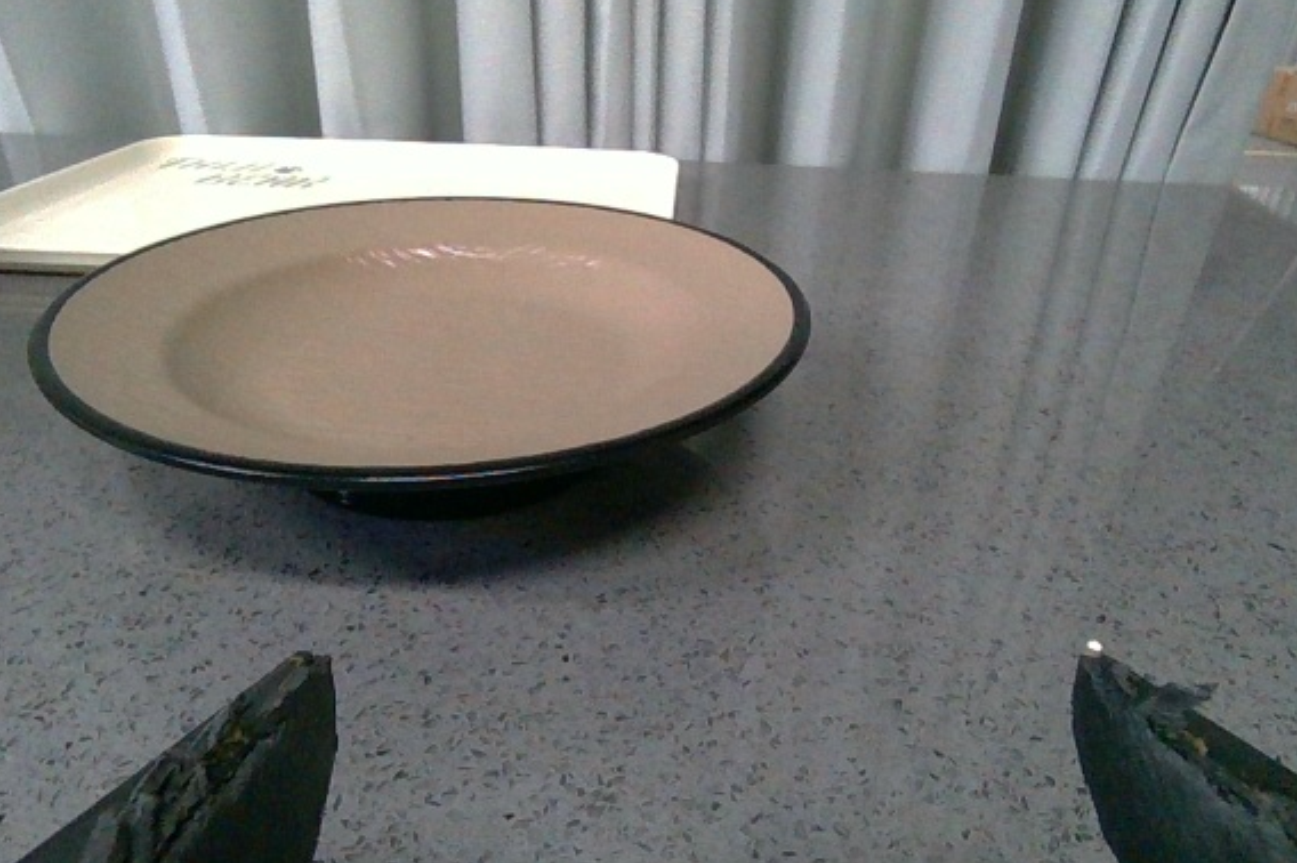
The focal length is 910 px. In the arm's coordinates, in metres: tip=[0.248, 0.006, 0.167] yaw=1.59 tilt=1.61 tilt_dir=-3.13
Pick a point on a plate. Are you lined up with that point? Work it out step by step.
Plate: pixel (416, 327)
Where the gripper would land if it went straight down: below the picture
Gap right in the picture ≈ -0.077 m
Gap up in the picture ≈ 0.236 m
Picture right, in the arm's axes = (cos(yaw), sin(yaw)) = (cos(1.59), sin(1.59)) = (-0.019, 1.000)
Picture up, in the arm's axes = (-sin(yaw), cos(yaw)) = (-1.000, -0.019)
Move = gap right × picture right + gap up × picture up = -0.077 × (-0.019, 1.000) + 0.236 × (-1.000, -0.019) = (-0.235, -0.081) m
New position = tip + move = (0.248, 0.006) + (-0.235, -0.081) = (0.013, -0.075) m
Length of the move = √((-0.235)² + (-0.081)²) = 0.249 m
Lined up (within 0.02 m)? 0.249 ≥ 0.02, so no
